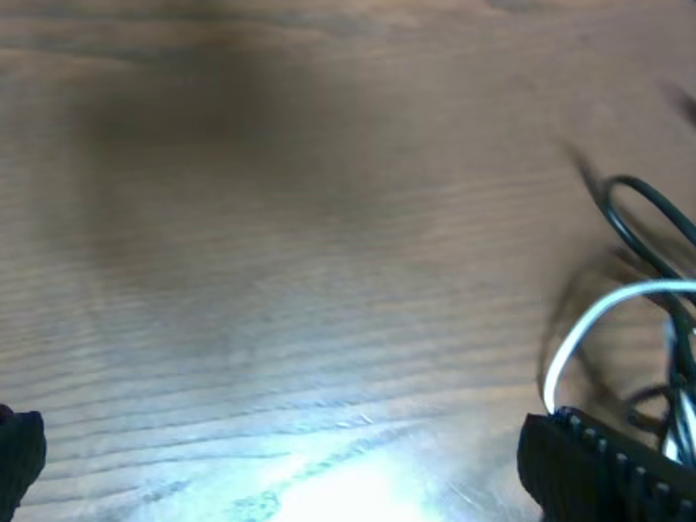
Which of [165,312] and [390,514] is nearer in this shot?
[165,312]

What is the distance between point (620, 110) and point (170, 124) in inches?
8.58

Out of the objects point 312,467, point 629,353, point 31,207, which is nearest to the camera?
point 31,207

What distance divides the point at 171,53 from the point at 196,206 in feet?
0.229

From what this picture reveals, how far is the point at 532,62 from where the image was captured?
0.266m

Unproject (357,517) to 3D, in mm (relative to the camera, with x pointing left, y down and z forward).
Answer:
(-4, 115, 240)

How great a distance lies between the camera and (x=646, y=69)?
0.279 m

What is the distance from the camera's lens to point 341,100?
0.799ft

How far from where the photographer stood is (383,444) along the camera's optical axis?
244 millimetres

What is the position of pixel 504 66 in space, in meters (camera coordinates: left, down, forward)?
(-0.074, -0.094, 0.262)

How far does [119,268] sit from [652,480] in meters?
0.202

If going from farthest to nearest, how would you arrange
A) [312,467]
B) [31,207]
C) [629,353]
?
[629,353] → [312,467] → [31,207]

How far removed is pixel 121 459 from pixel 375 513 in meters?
0.115

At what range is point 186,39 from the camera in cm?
22.8

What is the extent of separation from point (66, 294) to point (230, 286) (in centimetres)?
7.0

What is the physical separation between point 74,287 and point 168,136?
77mm

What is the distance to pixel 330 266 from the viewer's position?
0.788 feet

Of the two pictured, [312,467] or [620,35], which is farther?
[620,35]

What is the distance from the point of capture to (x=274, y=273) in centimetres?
23.4

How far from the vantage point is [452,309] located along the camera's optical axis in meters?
0.253

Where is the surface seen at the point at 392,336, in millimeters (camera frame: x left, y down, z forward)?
(-19, 34, 246)

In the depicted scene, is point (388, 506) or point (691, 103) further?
point (691, 103)

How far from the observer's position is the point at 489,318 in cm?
25.7
